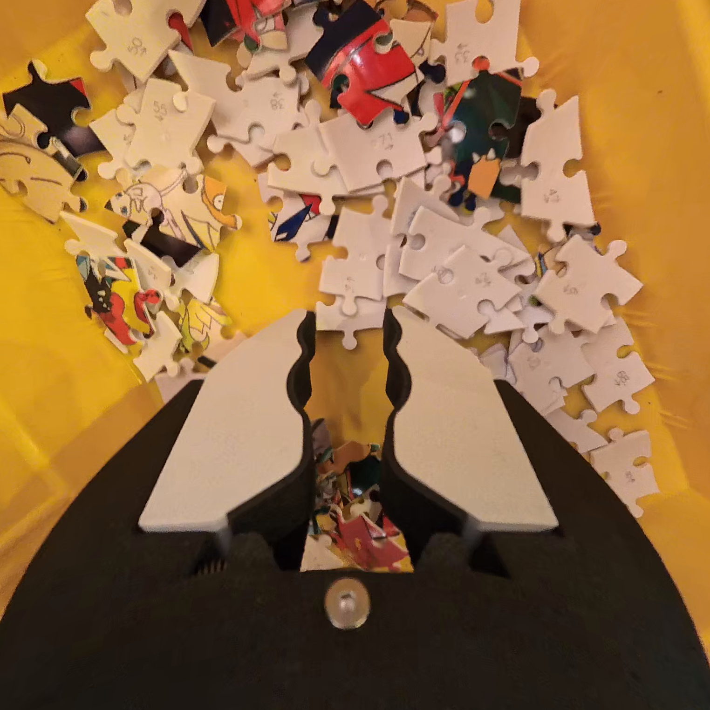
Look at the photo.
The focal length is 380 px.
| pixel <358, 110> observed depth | 11.7 centimeters |
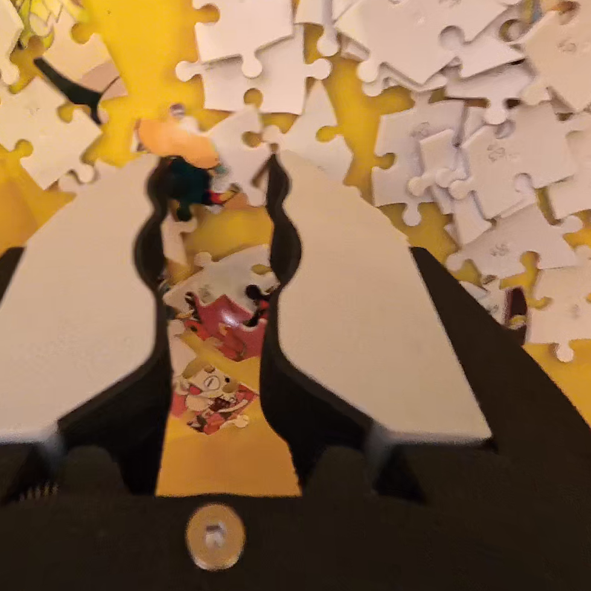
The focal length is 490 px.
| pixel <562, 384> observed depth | 18.8 centimeters |
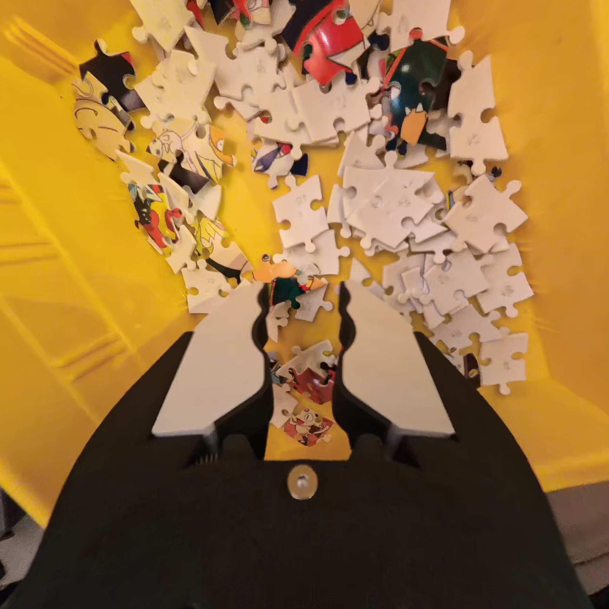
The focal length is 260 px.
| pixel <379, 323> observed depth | 9.6 centimeters |
